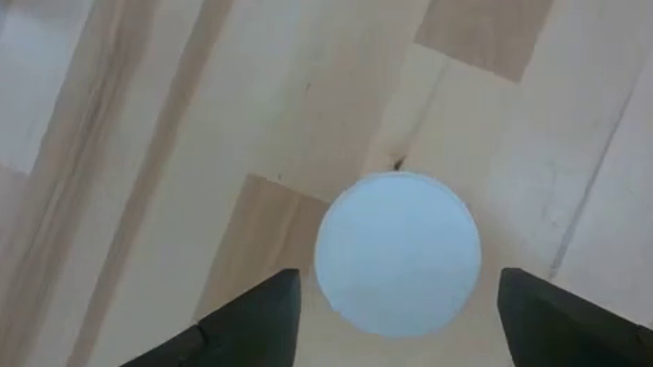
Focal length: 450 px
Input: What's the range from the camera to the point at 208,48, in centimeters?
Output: Along the camera's viewing axis, the point at 208,48 is 19.4 cm out.
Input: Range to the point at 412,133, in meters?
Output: Relative to the camera, the point at 412,133 sits at a depth of 0.184 m.
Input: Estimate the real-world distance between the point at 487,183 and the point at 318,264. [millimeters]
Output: The vector from the point at 487,183 to the point at 318,264 has a length of 93 mm.
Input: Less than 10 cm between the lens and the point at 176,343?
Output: yes
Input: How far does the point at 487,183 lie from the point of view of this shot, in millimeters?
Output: The point at 487,183 lies at roughly 180 mm from the camera.
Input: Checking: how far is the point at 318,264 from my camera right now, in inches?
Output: In this image, the depth of the point at 318,264 is roughly 4.7 in.
